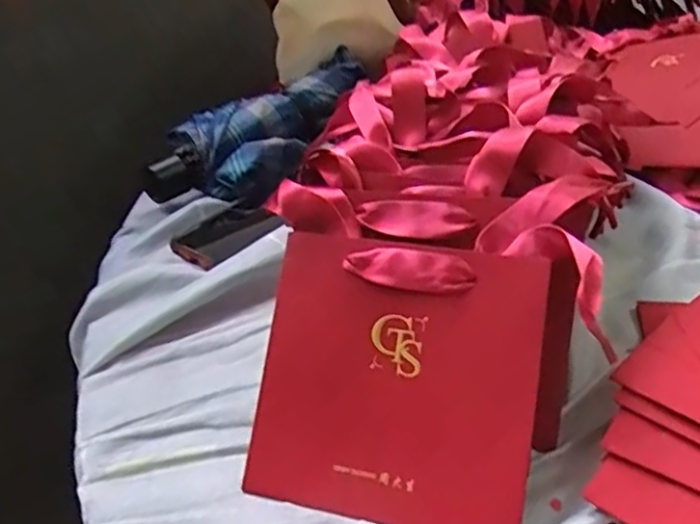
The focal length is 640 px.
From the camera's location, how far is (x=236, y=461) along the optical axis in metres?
0.350

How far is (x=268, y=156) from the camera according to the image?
583 mm

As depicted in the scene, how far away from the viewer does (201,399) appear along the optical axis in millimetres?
392

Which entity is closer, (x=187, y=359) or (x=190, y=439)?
(x=190, y=439)

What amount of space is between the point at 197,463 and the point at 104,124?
0.593 m

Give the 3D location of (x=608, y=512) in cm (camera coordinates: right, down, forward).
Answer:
(12.1, 11.8, 29.9)

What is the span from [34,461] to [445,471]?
1.688ft

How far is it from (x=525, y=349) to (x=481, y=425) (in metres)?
0.042

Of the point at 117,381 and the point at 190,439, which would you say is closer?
the point at 190,439

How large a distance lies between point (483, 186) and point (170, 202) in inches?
13.22

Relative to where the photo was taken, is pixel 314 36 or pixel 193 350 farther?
pixel 314 36

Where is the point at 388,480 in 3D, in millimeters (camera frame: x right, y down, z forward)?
(19, 108, 315)

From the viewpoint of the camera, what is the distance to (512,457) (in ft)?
0.996

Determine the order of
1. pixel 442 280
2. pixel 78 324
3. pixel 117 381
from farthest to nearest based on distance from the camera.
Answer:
1. pixel 78 324
2. pixel 117 381
3. pixel 442 280

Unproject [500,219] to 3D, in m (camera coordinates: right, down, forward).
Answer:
(0.078, -0.022, 0.330)

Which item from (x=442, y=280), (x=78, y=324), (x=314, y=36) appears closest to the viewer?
(x=442, y=280)

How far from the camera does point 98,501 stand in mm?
337

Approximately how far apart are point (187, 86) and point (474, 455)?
813 millimetres

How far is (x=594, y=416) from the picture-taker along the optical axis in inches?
13.97

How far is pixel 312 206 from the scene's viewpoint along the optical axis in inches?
13.75

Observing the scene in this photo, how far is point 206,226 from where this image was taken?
565 mm

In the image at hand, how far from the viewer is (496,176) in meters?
0.338

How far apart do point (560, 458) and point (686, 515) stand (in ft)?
0.208
